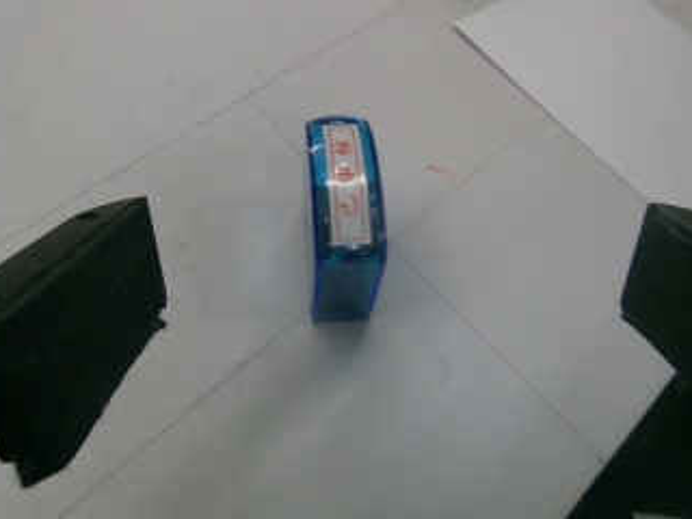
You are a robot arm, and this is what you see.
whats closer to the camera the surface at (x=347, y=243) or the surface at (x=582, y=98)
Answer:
The surface at (x=347, y=243), by the look of it.
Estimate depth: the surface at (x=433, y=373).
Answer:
163 mm.
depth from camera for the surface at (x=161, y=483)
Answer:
Roughly 144 mm.
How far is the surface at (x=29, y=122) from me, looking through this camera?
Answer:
I'd estimate 192 mm.
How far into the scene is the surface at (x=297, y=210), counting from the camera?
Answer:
About 184 mm.
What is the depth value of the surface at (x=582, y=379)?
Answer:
I'd say 165 mm.
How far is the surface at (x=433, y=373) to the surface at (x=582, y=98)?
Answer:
I'd say 152 mm.
